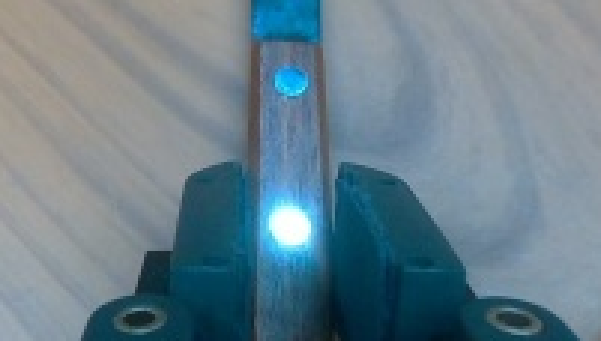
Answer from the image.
Where along the depth axis is the surface at (482, 285), counting from the camera (centimetres)? Round it. Reply in plain English.
Answer:
12 centimetres from the camera.
What's nearer the camera in this picture, the surface at (264, 309) or the surface at (339, 52)? Reply in plain English.
Answer:
The nearer one is the surface at (264, 309).
I'd like to know the distance between the surface at (339, 52) and the surface at (40, 160). I need it in centimetres. Round it. Reply in plain English.
Answer:
Straight line: 6 centimetres.
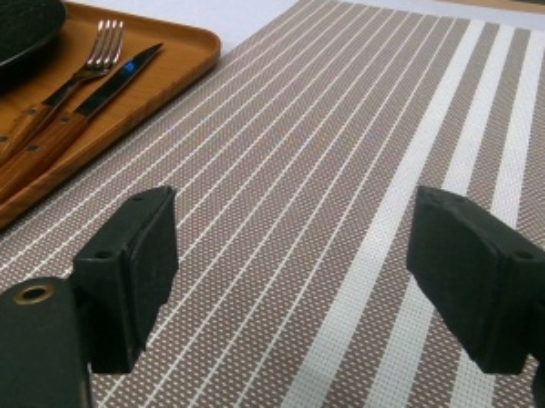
Where along the depth axis is the surface at (493, 17), counting from the camera (centimetres)? Round it. Reply in plain English.
Answer:
33 centimetres from the camera.
What's nearer the camera in this picture, the surface at (44, 197) or the surface at (81, 317)? Reply in plain English.
Answer:
The nearer one is the surface at (81, 317).
I'd like to know the distance between the surface at (81, 317) and the surface at (44, 197). I need it in centimetres. Round it. Reply in plain English.
Answer:
Straight line: 15 centimetres.
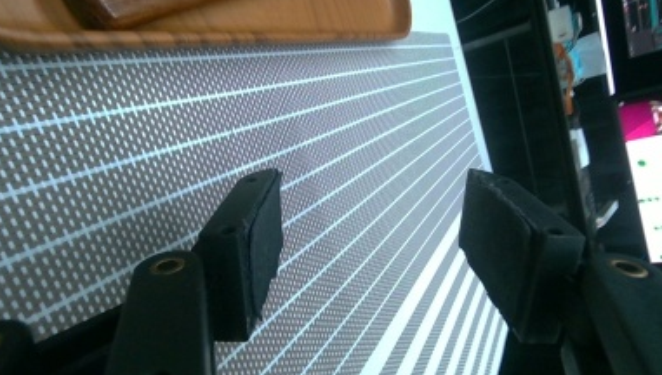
Where along the depth axis is the surface at (379, 120), counting from the camera (centimetres)? Round it. Reply in plain English.
Answer:
22 centimetres from the camera.
What's nearer the camera in this picture, the surface at (584, 153) or the surface at (153, 334)? Reply in plain English.
Answer:
The nearer one is the surface at (153, 334).
I'd like to know the distance between the surface at (661, 51) and the surface at (379, 120). I need it in centimetres. Round it. Reply in plain English.
Answer:
Straight line: 155 centimetres.
